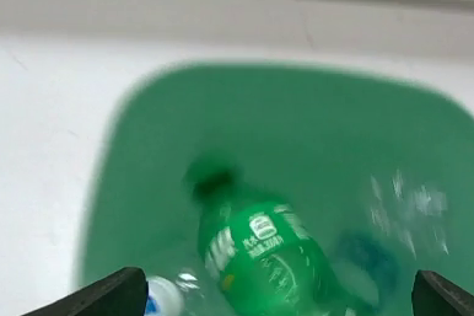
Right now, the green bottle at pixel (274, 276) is ten centimetres from the gripper tips.
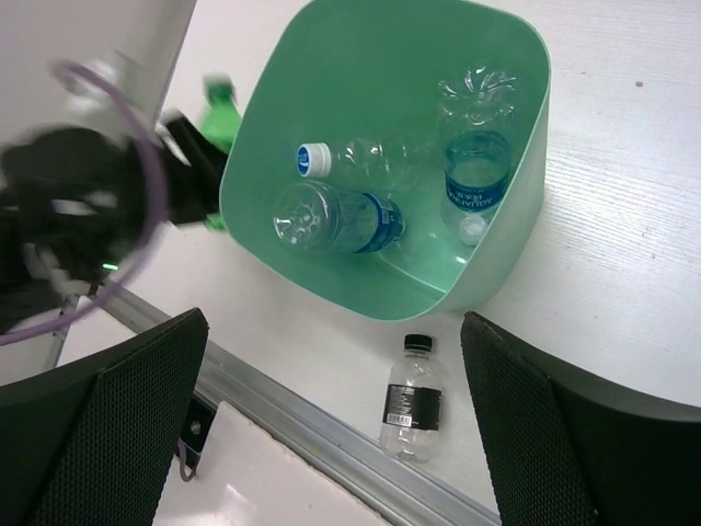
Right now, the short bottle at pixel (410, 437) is thirty-four centimetres from the gripper tips.
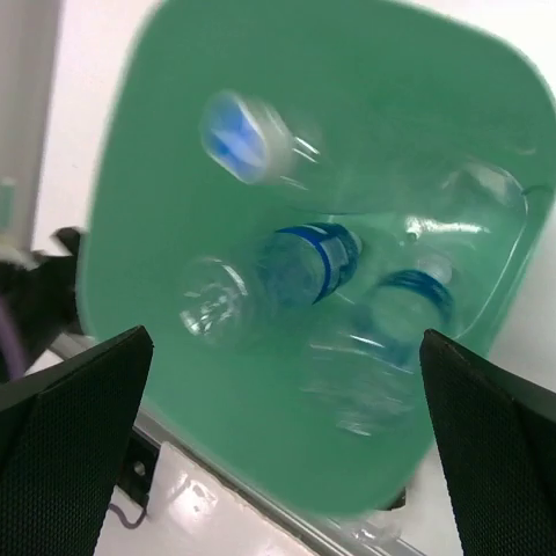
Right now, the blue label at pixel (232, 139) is fourteen centimetres from the gripper tips.
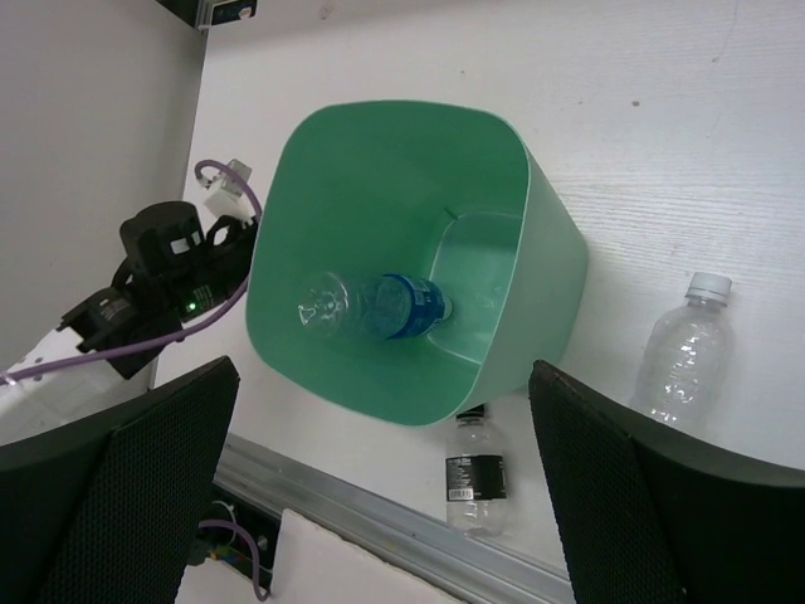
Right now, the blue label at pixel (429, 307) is thirty-five centimetres from the gripper tips.
